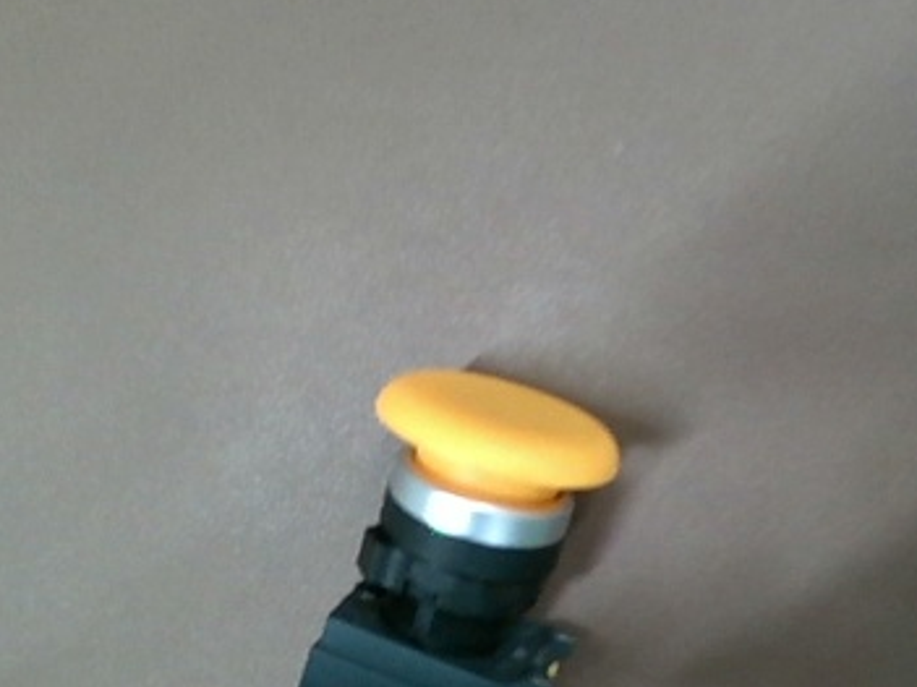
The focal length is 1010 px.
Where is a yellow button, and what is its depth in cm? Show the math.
Position in the image: (495, 440)
Opposite edges: (378, 406), (614, 474)
Apparent size = √((614 − 378)² + (474 − 406)²) = 246 px
Real size ≈ 3.7 cm
Distance from the camera = focal length × real size ÷ apparent size = 1010 × 3.7 ÷ 246 = 15.2 cm
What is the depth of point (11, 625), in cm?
20.5
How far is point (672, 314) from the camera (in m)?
0.17
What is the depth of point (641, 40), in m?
0.17
